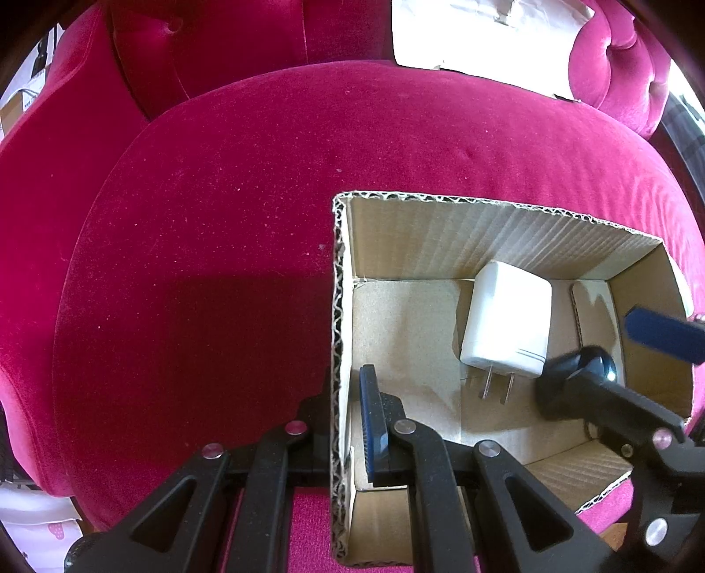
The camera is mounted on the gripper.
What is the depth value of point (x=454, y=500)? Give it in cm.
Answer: Somewhere near 5 centimetres.
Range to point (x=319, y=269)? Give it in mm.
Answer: 151 millimetres or so.
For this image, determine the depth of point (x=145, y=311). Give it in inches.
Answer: It's 6 inches away.
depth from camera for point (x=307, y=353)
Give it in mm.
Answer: Maybe 137 millimetres.
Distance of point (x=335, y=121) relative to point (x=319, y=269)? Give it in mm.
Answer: 140 millimetres or so.
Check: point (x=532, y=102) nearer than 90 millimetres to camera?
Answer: no
